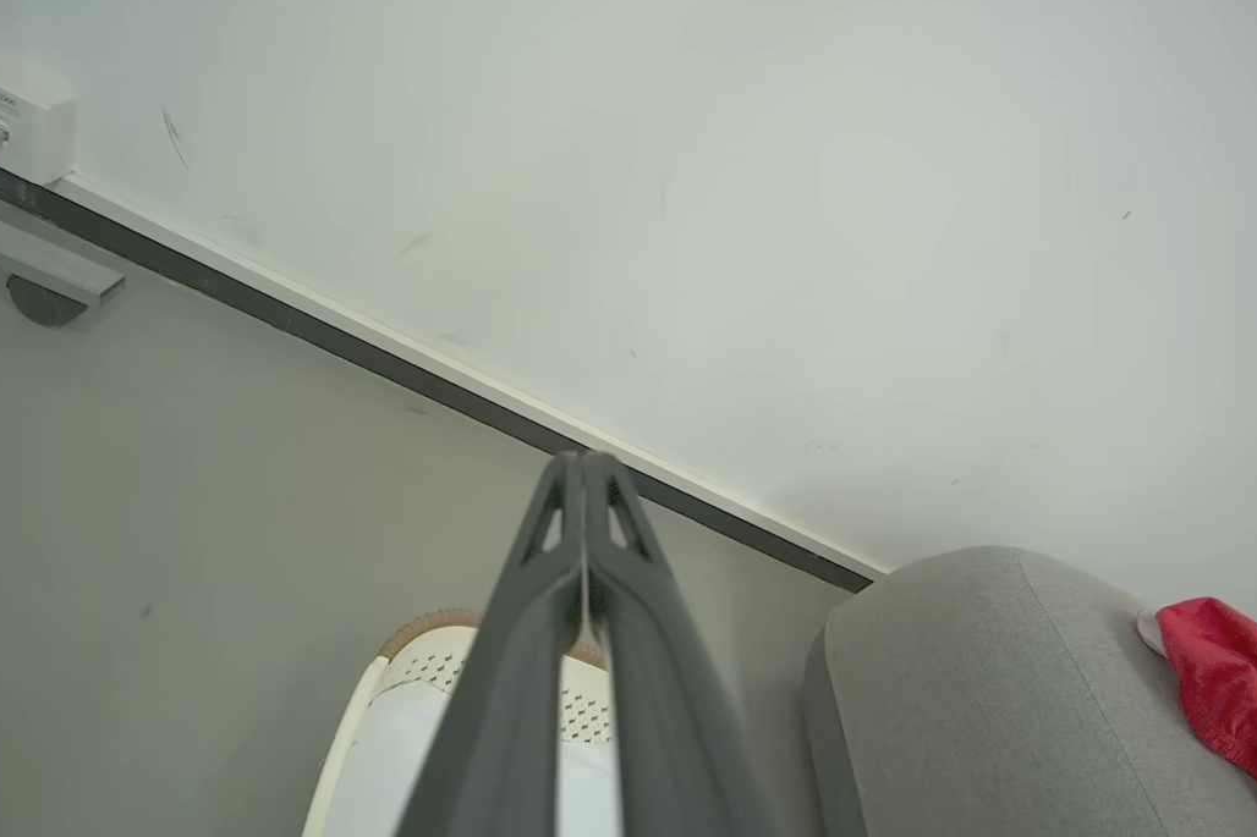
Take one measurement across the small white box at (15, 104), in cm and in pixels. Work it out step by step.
Physical size ~ 10.9 cm
Edges: (15, 61), (15, 174)
Apparent size = 174 - 61 = 113 px
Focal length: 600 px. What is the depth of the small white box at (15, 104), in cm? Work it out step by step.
Distance = focal length * physical size / apparent size = 600 * 10.9 / 113 = 57.9 cm
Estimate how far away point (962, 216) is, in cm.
59.1
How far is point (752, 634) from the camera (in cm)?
78.7
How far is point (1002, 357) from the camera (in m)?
0.685
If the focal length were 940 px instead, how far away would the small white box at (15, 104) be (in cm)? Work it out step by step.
Distance = focal length * physical size / apparent size = 940 * 10.9 / 113 = 90.7 cm
